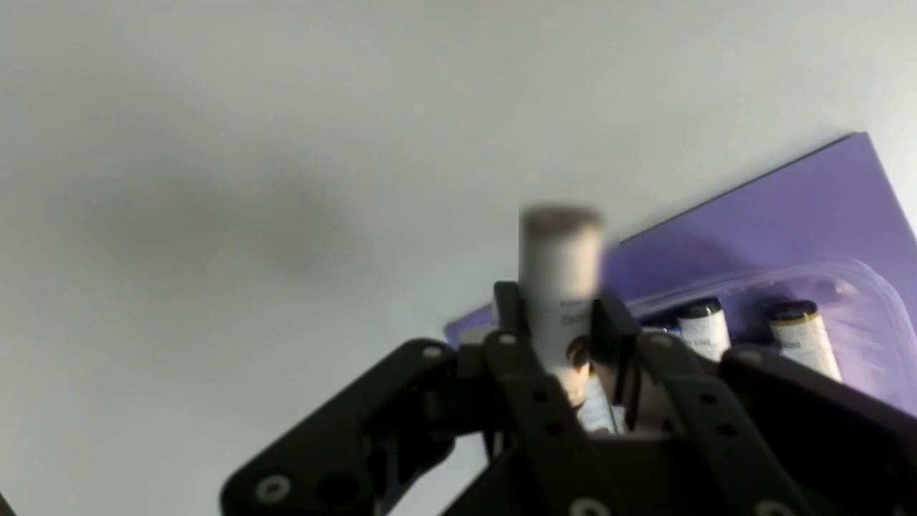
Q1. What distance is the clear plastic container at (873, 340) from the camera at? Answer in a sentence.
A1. I'd say 29.1 cm.

